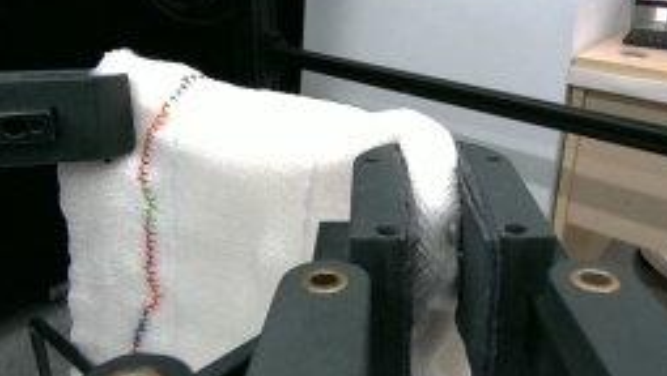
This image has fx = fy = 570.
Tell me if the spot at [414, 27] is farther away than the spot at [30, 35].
Yes.
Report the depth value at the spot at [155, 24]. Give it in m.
Roughly 1.40 metres from the viewpoint.
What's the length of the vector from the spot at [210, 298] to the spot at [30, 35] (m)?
Looks like 1.25 metres.
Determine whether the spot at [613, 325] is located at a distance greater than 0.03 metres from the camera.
Yes.
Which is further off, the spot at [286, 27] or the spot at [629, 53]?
The spot at [286, 27] lies farther out.
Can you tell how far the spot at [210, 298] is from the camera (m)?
It's 0.18 metres away.
